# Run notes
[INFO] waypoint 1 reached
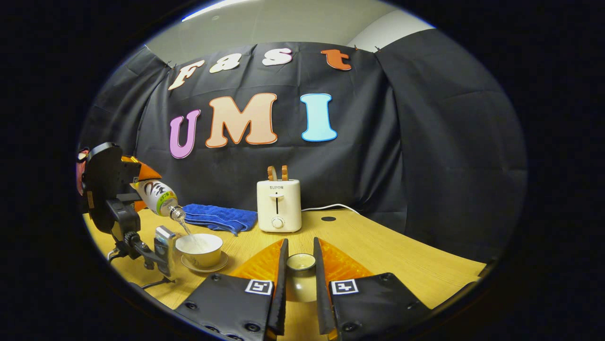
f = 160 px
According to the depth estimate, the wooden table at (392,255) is 228 mm from the camera.
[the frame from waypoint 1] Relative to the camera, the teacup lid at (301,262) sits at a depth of 110 mm.
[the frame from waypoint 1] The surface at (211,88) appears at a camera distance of 688 mm.
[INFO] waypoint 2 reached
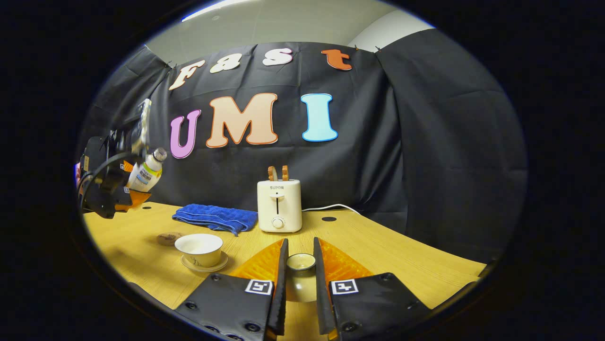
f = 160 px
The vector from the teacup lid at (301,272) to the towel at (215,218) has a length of 457 mm.
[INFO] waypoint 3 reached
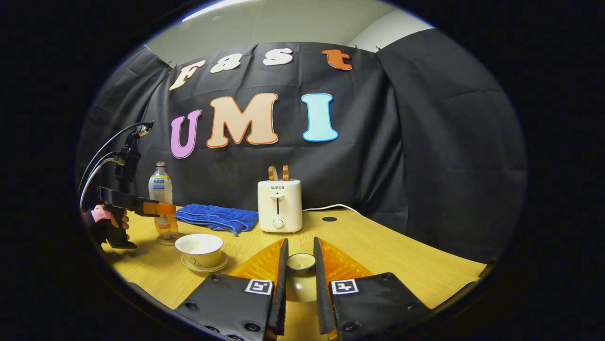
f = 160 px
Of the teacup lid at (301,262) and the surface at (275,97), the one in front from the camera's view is the teacup lid at (301,262).
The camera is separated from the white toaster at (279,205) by 416 mm.
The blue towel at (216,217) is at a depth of 440 mm.
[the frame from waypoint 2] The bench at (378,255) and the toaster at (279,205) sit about 295 mm from each other.
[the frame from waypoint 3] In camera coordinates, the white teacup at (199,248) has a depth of 193 mm.
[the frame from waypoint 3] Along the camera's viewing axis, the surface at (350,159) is 679 mm out.
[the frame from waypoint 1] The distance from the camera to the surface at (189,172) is 682 mm.
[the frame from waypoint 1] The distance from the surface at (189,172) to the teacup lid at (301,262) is 863 mm.
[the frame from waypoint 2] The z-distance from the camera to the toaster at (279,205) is 417 mm.
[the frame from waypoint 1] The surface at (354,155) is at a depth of 678 mm.
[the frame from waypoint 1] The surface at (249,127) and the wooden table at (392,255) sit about 821 mm from each other.
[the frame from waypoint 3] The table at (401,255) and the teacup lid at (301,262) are 251 mm apart.
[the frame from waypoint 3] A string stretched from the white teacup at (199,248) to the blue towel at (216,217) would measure 272 mm.
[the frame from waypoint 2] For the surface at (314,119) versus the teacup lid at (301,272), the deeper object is the surface at (314,119).
